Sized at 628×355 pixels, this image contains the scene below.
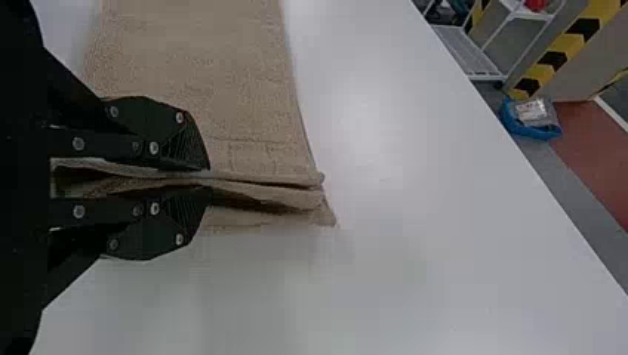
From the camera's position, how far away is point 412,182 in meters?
0.293

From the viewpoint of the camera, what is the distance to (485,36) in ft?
7.072

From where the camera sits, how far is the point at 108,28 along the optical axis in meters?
0.296

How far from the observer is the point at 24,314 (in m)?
0.097

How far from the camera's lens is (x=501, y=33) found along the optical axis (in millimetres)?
2019

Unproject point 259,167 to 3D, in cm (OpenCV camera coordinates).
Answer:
(-4.6, -0.6, 25.0)

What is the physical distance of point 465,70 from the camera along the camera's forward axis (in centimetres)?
195.9

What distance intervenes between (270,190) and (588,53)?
237.9cm

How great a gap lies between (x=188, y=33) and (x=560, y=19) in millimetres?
2130

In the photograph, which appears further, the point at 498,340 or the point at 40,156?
the point at 498,340

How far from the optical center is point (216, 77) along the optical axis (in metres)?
0.294

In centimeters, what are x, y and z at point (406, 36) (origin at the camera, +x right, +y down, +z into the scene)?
(12.4, -19.9, 45.4)

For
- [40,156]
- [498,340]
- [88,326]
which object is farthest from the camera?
[498,340]

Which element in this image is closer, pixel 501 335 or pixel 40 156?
pixel 40 156

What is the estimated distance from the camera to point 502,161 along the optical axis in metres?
0.340

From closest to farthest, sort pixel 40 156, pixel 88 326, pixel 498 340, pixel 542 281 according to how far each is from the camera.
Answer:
1. pixel 40 156
2. pixel 88 326
3. pixel 498 340
4. pixel 542 281

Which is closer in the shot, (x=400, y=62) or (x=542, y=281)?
(x=542, y=281)

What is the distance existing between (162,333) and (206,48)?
254 mm

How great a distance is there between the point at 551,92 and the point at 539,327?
2.370 metres

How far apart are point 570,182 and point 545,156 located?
189 millimetres

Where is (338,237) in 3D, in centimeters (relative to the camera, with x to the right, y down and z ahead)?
(1.5, 4.6, 24.2)

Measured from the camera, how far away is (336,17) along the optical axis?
44.1 centimetres

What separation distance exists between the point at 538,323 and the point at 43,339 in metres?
0.314
